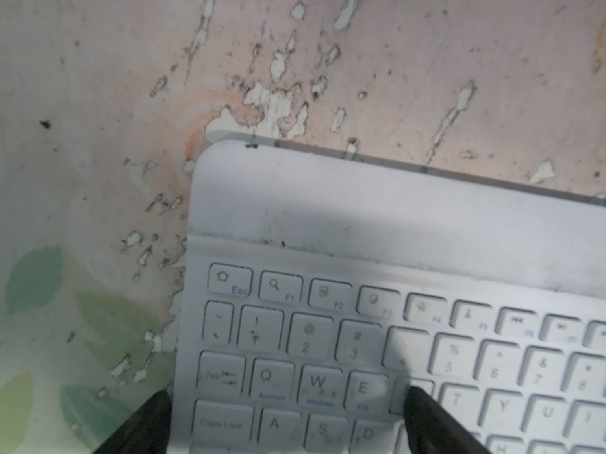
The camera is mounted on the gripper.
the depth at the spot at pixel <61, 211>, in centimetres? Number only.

8.1

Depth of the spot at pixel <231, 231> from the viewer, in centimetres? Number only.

8.4

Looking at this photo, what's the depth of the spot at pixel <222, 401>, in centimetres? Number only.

8.6

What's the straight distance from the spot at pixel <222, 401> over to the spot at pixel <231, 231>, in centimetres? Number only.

5.4

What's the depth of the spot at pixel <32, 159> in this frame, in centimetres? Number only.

7.8

